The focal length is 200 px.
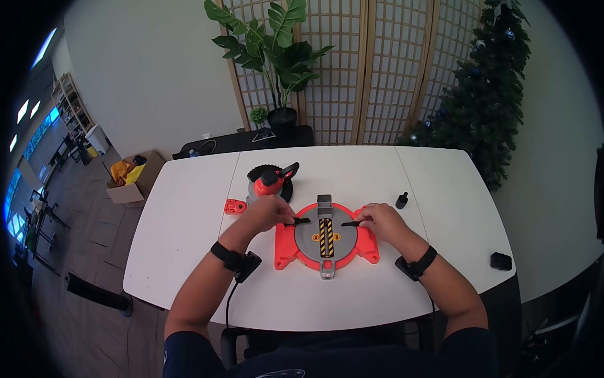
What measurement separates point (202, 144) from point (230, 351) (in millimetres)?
1288

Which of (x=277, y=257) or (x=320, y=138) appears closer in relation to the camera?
(x=277, y=257)

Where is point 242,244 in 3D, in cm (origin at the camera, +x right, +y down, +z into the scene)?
(-11.0, 10.2, 34.7)

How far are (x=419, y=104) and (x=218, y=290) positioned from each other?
1493 mm

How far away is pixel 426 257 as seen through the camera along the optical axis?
0.318 meters

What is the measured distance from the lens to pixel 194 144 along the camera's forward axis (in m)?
1.336

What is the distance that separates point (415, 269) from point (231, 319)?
441mm

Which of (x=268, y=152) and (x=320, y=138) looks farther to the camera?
(x=320, y=138)

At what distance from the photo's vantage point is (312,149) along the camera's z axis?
701 mm

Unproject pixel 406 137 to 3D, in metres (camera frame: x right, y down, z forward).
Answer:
(0.713, -0.357, 1.201)

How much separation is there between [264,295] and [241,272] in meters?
0.102

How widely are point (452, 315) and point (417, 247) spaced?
166 mm

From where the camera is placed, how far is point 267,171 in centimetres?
49.5

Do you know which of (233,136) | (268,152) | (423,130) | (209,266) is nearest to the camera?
(209,266)

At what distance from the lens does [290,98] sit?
1.168 metres

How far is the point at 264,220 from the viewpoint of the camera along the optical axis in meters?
0.389

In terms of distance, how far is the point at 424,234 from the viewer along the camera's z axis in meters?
0.487

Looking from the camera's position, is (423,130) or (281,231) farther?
(423,130)

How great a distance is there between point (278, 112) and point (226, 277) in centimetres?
102.3

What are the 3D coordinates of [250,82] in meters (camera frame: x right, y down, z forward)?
(-0.320, -0.660, 1.076)

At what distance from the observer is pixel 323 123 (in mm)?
1322

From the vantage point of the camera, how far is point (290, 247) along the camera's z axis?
1.494 ft

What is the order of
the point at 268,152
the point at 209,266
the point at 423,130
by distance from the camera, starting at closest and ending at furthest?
the point at 209,266 → the point at 268,152 → the point at 423,130
